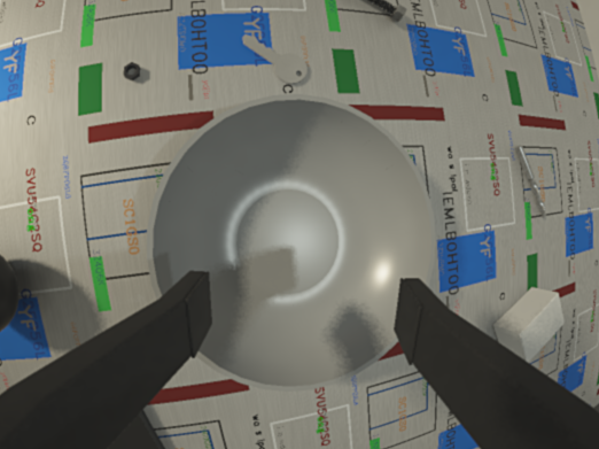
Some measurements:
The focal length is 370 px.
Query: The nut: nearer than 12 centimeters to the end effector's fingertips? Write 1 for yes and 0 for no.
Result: 0
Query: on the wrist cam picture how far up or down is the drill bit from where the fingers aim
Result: Up: 3.9 centimeters.
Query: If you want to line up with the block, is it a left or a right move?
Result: Right.
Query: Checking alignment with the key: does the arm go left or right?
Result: Left.
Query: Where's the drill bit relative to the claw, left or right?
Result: Right.
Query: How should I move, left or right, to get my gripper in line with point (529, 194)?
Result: Right.
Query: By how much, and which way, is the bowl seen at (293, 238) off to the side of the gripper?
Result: Left: 0.7 centimeters.
